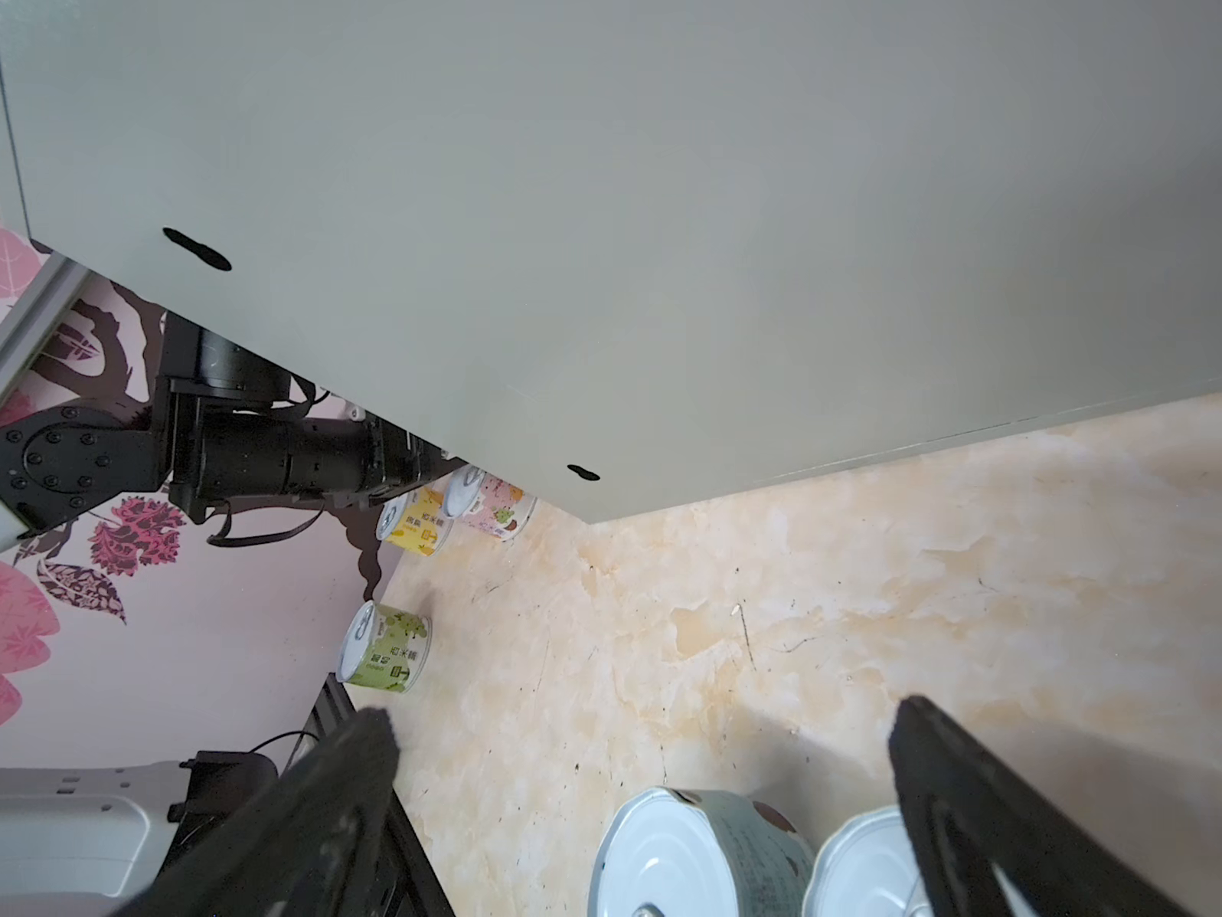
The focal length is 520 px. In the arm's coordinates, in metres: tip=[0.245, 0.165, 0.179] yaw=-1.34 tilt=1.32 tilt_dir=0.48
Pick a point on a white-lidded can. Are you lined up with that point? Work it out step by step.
White-lidded can: pixel (699, 851)
Spot straight below the gripper: (887, 808)
Error right in the image ≈ -0.072 m
Error up in the image ≈ -0.004 m
Image right, in the arm's axes = (cos(yaw), sin(yaw)) = (cos(-1.34), sin(-1.34)) = (0.229, -0.973)
Image up, in the arm's axes = (-sin(yaw), cos(yaw)) = (0.973, 0.229)
Move = error right * image right + error up * image up = -0.072 * (0.229, -0.973) + (-0.004) * (0.973, 0.229) = (-0.020, 0.069) m
New position = tip + move = (0.245, 0.165) + (-0.020, 0.069) = (0.225, 0.234) m
Length of the move = sqrt((-0.020)^2 + 0.069^2) = 0.072 m
Lined up (within 0.02 m)? 0.072 >= 0.02, so no
